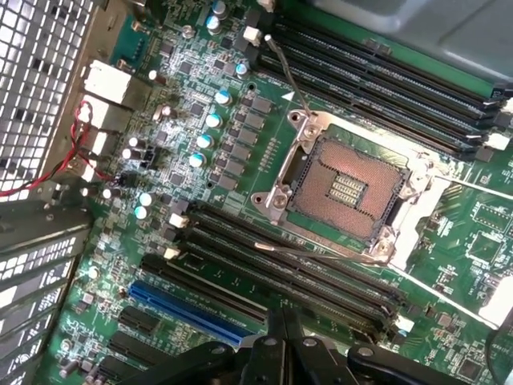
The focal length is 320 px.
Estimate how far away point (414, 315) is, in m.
0.188
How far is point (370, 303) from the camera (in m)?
0.199
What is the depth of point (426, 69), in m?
0.184
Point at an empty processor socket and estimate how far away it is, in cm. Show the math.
Pixel: (346, 188)
Edges: (303, 170), (391, 208)
Size in pixels = √((391 - 303)² + (208 - 170)²) = 96 px
Actual size ≈ 5.8 cm
Distance from the camera = focal length × actual size / size in pixels = 320 × 5.8 / 96 = 19.3 cm
